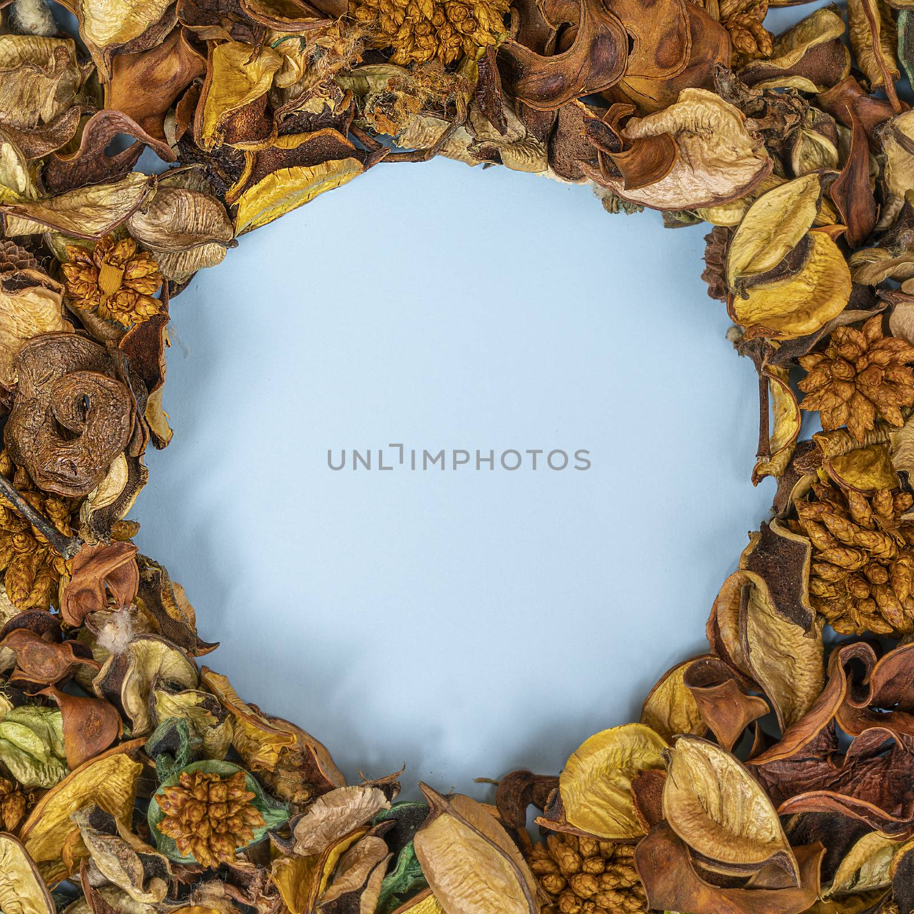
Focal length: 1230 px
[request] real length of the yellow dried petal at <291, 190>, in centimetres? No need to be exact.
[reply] Roughly 4 cm.
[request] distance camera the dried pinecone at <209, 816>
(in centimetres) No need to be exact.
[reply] Roughly 33 cm.
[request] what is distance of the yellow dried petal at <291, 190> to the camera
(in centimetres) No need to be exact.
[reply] Roughly 35 cm.
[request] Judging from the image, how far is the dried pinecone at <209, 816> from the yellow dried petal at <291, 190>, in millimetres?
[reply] Roughly 174 mm.
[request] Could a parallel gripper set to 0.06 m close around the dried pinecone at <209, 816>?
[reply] Yes.
